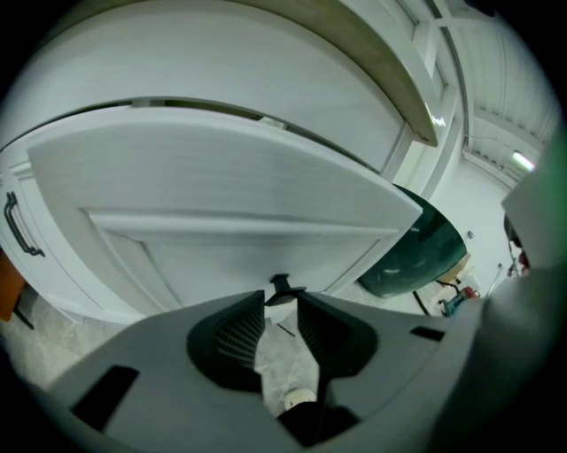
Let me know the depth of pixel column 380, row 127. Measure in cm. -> around 12.2cm
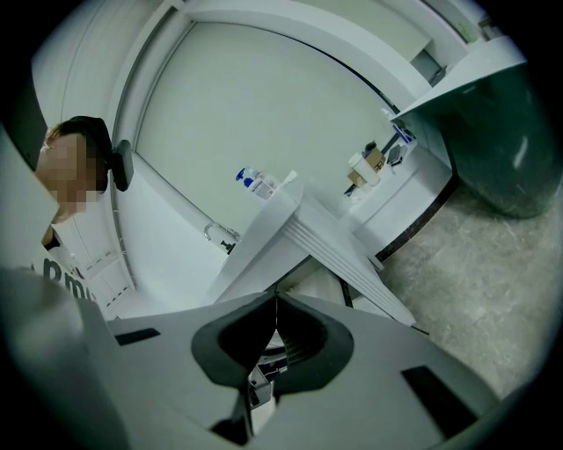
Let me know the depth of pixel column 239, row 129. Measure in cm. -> around 74.1cm
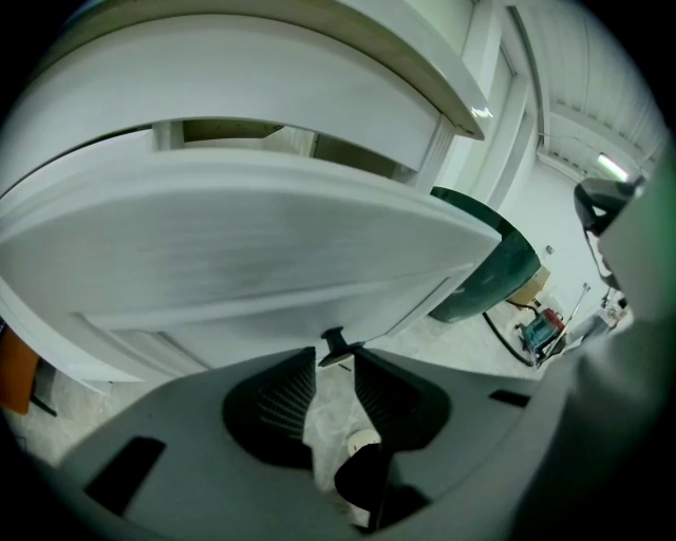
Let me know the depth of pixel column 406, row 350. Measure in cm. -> around 68.4cm
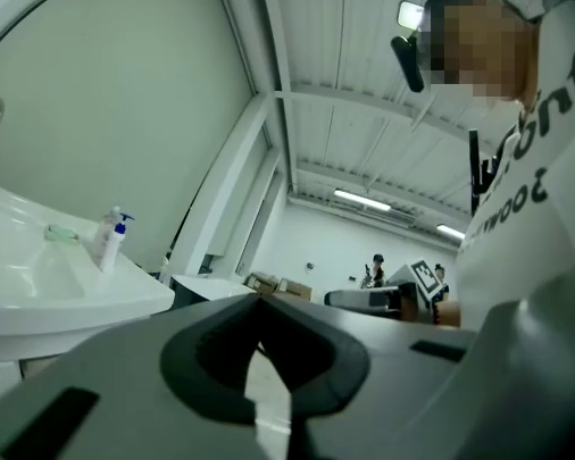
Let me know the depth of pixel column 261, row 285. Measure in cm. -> around 266.7cm
